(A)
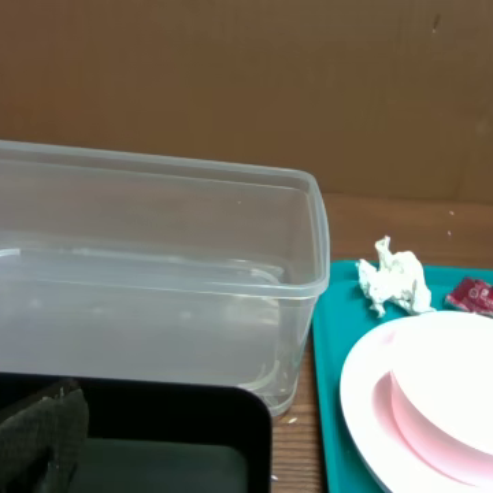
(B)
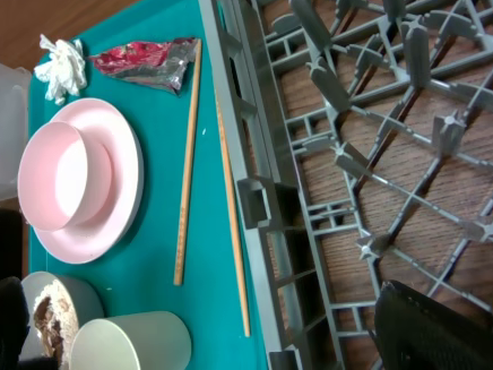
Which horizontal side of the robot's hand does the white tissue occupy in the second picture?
left
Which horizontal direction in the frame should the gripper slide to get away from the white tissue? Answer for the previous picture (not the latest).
left
